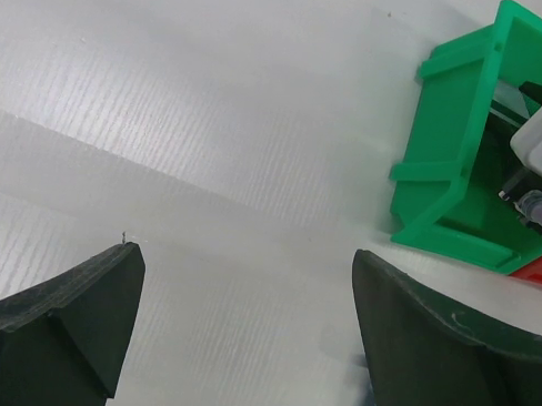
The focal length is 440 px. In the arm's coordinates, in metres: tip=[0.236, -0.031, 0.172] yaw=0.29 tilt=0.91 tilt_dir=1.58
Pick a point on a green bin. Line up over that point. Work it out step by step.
Green bin: at (482, 227)
Where the gripper would land: (177, 223)
Offset right in the picture ≈ 0.270 m
Offset up in the picture ≈ -0.008 m
Picture right, in the arm's axes = (cos(yaw), sin(yaw)) = (cos(0.29), sin(0.29)) = (0.958, 0.286)
Picture up, in the arm's axes = (-sin(yaw), cos(yaw)) = (-0.286, 0.958)
Move = offset right * picture right + offset up * picture up = 0.270 * (0.958, 0.286) + (-0.008) * (-0.286, 0.958) = (0.261, 0.070) m
Target = tip + move = (0.236, -0.031) + (0.261, 0.070) = (0.497, 0.039) m
Length of the move = sqrt(0.261^2 + 0.070^2) = 0.270 m
Lined up to begin with (within 0.02 m)? 0.270 >= 0.02, so no
